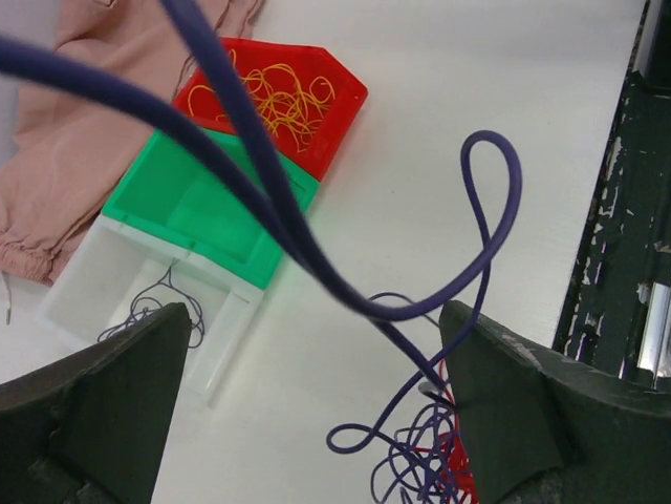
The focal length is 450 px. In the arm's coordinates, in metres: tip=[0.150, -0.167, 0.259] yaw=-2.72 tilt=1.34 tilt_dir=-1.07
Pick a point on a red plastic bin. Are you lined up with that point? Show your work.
Red plastic bin: pixel (314, 63)
Where the gripper would land if lowered straight down: (412, 405)
Error right in the picture ≈ -0.061 m
Error up in the picture ≈ 0.331 m
Picture right, in the arm's axes = (cos(yaw), sin(yaw)) = (cos(-2.72), sin(-2.72)) = (-0.912, -0.409)
Picture up, in the arm's axes = (-sin(yaw), cos(yaw)) = (0.409, -0.912)
Move = error right × picture right + error up × picture up = -0.061 × (-0.912, -0.409) + 0.331 × (0.409, -0.912) = (0.191, -0.277) m
Goal = tip + move = (0.150, -0.167) + (0.191, -0.277) = (0.341, -0.444) m
Length of the move = √(0.191² + (-0.277)²) = 0.336 m
Lined up (within 0.02 m)? 0.336 ≥ 0.02, so no
